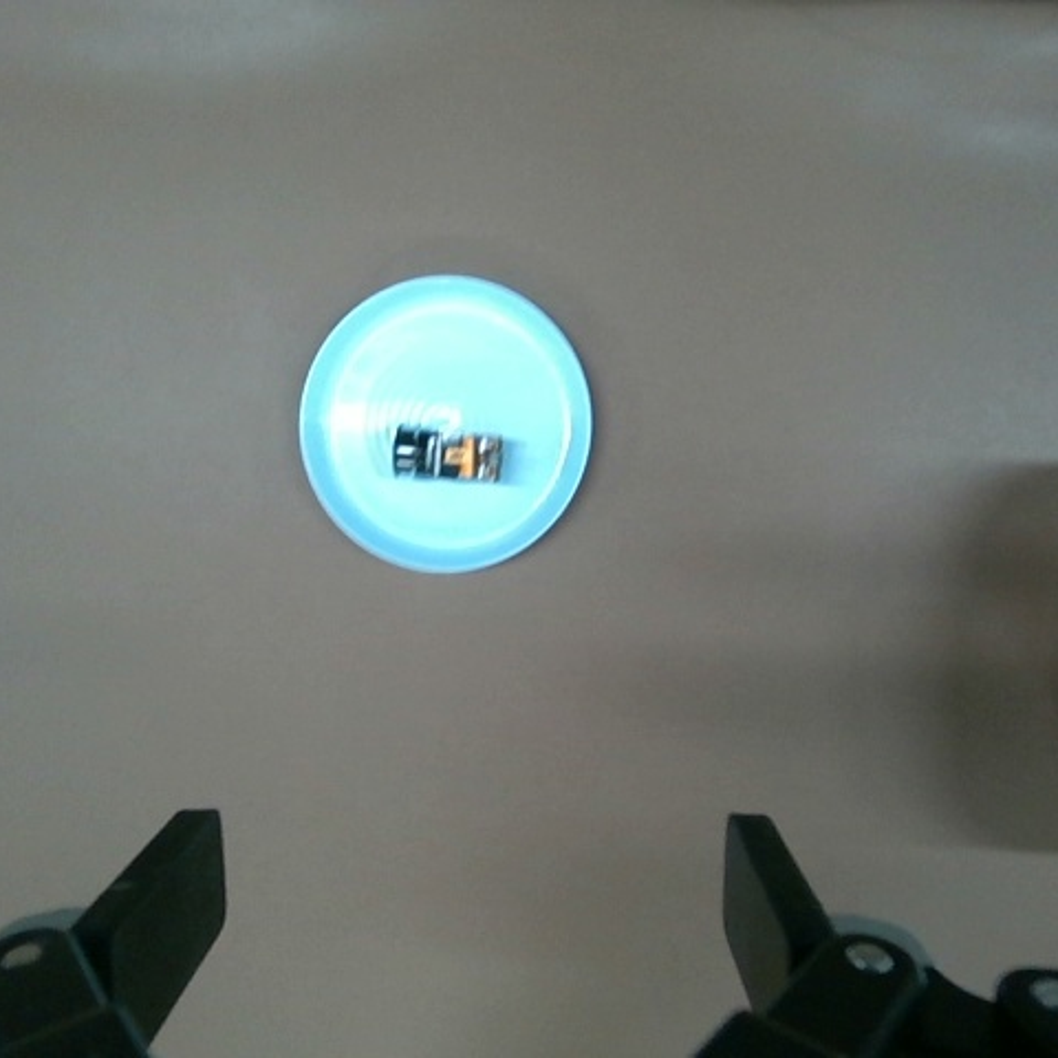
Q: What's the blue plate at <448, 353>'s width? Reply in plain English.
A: Somewhere near 18.7 centimeters.
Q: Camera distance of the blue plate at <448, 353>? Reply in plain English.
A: Its depth is about 55.2 centimeters.
